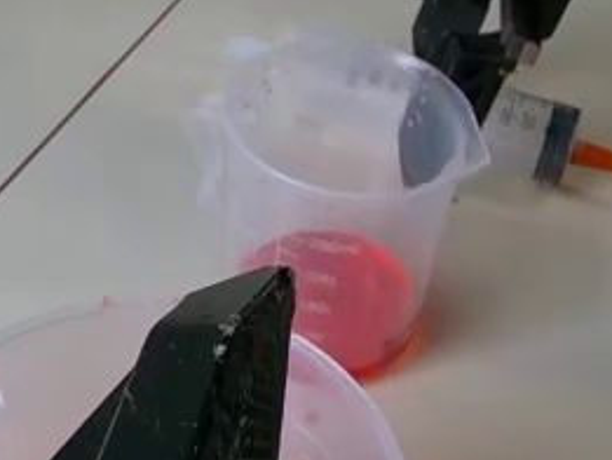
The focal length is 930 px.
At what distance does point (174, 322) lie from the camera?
0.081 metres

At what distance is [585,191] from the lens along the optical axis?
1.298 ft

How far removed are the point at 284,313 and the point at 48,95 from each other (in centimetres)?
33.8

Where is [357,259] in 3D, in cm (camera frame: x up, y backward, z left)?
(-0.9, -28.2, -1.6)

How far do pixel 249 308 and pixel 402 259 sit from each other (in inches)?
8.10

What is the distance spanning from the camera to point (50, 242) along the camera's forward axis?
350mm

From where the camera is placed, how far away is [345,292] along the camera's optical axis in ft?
0.949

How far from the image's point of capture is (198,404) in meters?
0.070

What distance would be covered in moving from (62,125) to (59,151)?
0.78 inches

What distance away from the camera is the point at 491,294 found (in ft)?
1.135

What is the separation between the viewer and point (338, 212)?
0.269m

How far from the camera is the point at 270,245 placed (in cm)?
28.5

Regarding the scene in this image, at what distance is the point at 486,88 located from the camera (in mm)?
335

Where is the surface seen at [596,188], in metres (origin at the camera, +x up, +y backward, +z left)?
(0.018, -0.398, -0.128)

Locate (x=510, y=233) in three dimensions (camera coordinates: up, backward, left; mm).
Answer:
(-1, -370, -83)

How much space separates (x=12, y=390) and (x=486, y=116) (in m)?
0.207
